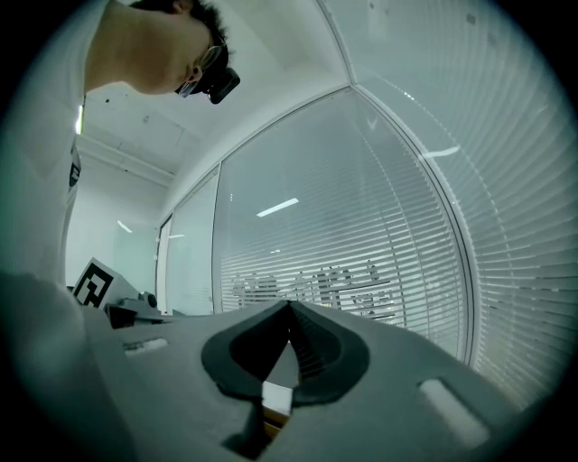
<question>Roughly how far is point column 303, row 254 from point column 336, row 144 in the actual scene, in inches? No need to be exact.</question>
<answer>approx 21 inches</answer>
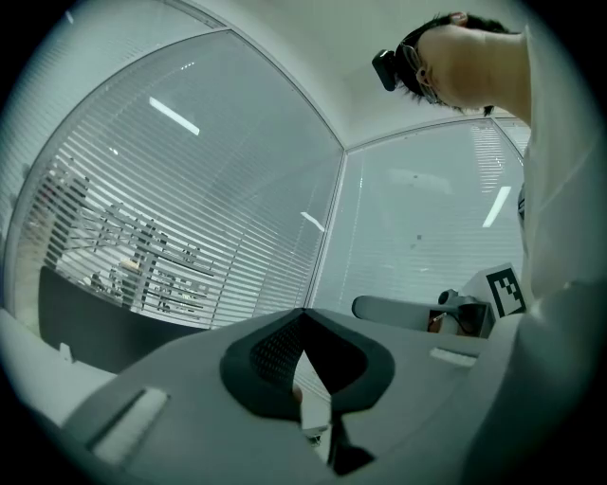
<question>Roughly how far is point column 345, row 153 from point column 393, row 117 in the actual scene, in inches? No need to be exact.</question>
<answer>approx 22 inches</answer>
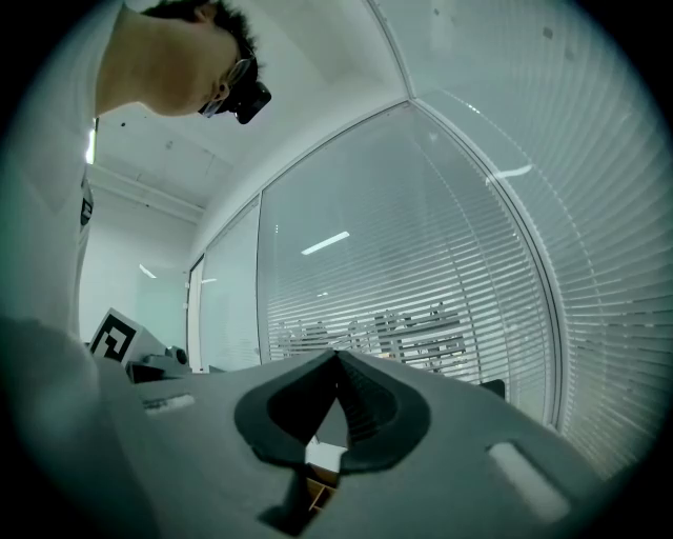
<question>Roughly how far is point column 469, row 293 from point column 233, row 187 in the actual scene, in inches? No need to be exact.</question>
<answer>approx 85 inches</answer>
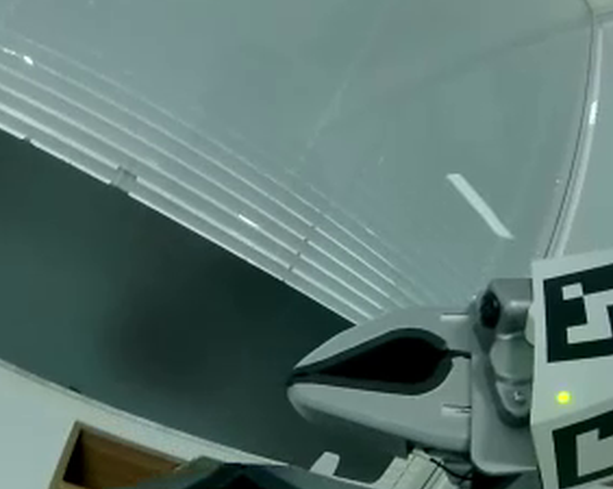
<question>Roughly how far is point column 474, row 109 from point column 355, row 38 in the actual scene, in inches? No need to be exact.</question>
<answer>approx 11 inches</answer>
